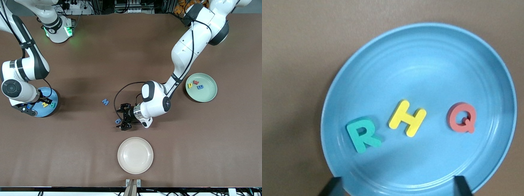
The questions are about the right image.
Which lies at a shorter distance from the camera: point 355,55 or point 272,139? point 355,55
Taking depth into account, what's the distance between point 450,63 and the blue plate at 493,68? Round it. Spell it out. four centimetres
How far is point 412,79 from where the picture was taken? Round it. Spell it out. twenty-three centimetres
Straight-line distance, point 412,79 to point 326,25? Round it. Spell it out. nine centimetres
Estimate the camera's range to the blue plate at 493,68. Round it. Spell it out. twenty-three centimetres
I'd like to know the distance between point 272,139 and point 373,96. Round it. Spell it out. ten centimetres
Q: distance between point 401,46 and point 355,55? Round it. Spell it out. five centimetres
